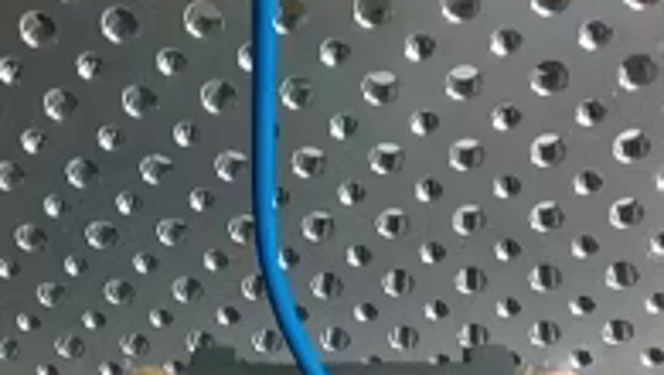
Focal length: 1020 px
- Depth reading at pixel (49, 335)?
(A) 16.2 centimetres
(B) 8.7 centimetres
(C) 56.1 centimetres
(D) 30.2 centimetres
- D
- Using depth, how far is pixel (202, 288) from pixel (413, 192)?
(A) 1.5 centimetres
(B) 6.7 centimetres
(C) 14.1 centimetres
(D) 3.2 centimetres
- B
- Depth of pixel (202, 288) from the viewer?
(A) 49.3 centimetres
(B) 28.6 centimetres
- B
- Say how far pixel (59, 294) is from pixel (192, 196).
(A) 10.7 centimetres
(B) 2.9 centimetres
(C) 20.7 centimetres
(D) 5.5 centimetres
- D
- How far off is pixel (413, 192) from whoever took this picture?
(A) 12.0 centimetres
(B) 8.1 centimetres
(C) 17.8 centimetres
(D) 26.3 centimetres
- D
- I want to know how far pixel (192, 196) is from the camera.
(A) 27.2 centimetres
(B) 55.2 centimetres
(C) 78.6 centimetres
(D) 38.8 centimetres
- A
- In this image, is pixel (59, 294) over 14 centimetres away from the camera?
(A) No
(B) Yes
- B
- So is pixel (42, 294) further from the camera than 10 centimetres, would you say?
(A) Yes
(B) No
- A
